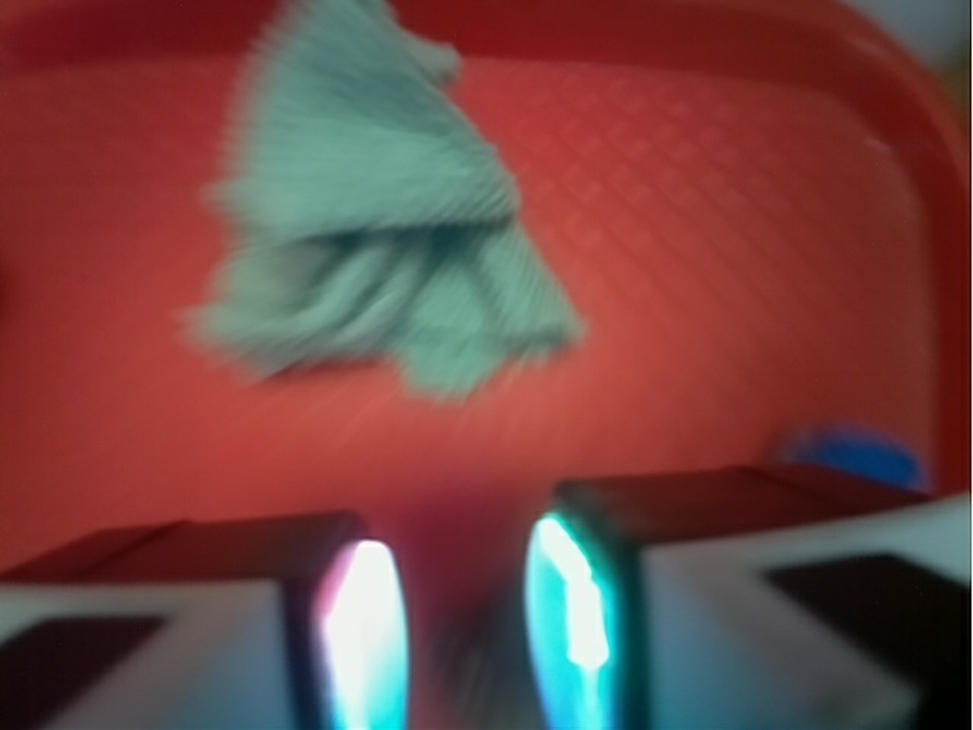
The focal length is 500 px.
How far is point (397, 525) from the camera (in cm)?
10.7
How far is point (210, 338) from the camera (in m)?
0.11
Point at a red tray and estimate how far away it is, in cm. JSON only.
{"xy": [741, 171], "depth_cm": 11.5}
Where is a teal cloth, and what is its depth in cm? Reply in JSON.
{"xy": [383, 247], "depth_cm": 10.8}
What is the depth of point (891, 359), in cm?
11.4
